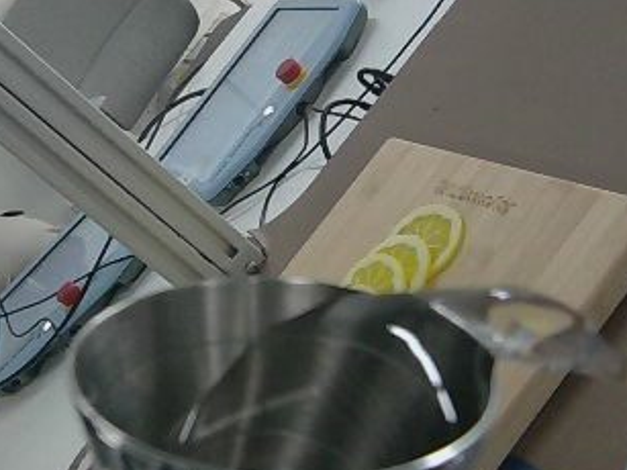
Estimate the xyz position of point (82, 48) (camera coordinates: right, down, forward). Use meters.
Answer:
(-0.596, -0.485, 2.394)

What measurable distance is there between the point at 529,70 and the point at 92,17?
6.425ft

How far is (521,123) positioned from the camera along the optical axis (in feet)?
2.025

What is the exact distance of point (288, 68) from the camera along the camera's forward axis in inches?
41.77

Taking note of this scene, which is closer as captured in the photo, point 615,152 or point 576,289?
point 576,289

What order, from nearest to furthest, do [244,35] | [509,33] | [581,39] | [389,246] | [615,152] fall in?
1. [615,152]
2. [389,246]
3. [581,39]
4. [509,33]
5. [244,35]

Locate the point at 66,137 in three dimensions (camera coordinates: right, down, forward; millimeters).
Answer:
(-166, -65, 625)

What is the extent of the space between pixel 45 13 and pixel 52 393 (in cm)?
151.7

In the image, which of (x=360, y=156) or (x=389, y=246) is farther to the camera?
(x=360, y=156)

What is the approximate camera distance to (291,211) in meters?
0.735

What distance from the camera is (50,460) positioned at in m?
0.989

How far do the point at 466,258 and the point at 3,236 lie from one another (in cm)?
107.1

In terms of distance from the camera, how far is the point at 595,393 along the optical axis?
1.504 ft

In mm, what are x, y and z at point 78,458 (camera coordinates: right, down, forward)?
(-230, 220, 930)

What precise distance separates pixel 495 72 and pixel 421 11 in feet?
1.289

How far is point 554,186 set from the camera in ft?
1.754

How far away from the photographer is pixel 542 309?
1.544 ft

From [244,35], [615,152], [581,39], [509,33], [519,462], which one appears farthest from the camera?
[244,35]

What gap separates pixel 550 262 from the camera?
503 millimetres

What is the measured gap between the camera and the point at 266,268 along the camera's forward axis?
699 millimetres

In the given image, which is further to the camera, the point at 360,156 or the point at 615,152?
the point at 360,156

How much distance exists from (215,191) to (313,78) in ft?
0.549

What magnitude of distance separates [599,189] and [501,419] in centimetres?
13.4
